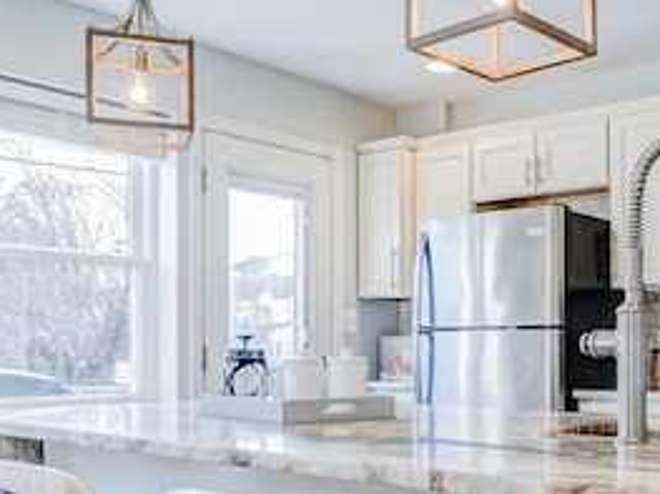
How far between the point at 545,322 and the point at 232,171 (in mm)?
1644

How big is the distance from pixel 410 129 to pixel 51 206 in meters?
2.06

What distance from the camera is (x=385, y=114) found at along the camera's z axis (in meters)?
5.21

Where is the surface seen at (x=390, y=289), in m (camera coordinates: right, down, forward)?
(0.32, 0.22, 4.75)

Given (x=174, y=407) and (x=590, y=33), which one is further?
(x=174, y=407)

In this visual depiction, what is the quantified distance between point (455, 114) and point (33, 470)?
12.9 feet

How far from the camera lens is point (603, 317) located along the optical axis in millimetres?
4084

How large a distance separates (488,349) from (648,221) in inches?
36.0

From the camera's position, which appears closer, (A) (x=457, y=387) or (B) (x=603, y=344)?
(B) (x=603, y=344)

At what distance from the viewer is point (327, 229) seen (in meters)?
4.79

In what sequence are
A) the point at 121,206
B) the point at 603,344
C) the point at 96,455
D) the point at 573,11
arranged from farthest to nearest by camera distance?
the point at 121,206 > the point at 573,11 > the point at 96,455 > the point at 603,344

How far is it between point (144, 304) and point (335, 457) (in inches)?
117

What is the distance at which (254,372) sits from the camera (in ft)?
7.77

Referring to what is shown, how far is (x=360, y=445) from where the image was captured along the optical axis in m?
1.54

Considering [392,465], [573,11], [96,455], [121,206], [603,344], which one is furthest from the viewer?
[121,206]

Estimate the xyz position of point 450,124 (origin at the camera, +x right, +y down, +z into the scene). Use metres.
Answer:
(0.68, -0.68, 5.06)

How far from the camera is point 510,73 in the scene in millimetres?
1832

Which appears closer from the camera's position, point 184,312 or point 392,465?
point 392,465

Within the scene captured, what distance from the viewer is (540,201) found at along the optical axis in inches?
175

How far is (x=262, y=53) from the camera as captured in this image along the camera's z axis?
4.41m

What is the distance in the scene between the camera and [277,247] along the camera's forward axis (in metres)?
4.64

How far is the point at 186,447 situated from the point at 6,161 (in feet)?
8.33

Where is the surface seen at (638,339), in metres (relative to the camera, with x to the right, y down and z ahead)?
(0.54, 0.16, 1.52)
